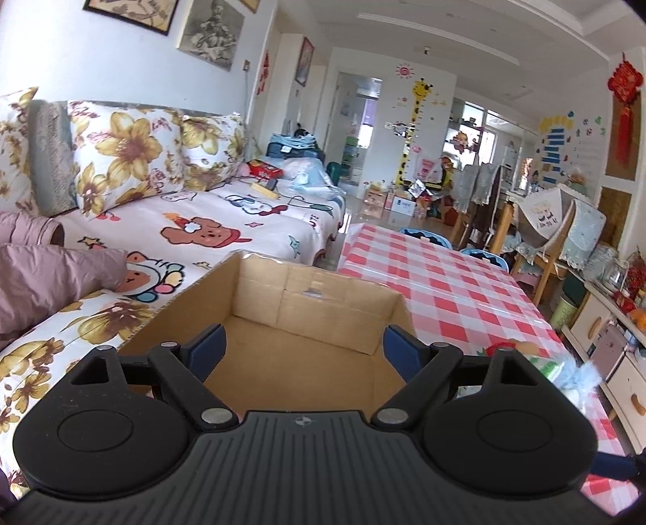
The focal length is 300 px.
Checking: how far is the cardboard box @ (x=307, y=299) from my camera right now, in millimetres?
319 millimetres from the camera.
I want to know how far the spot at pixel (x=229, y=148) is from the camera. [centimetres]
Roughly 133.9 centimetres from the viewpoint.
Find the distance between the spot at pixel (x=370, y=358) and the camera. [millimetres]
319 millimetres, roughly.
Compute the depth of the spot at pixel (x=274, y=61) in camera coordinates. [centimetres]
It's roughly 244.7 centimetres from the lens.
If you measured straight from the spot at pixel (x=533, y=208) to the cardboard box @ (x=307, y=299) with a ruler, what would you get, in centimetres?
The distance is about 182.7 centimetres.
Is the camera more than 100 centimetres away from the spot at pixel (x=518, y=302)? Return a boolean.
false
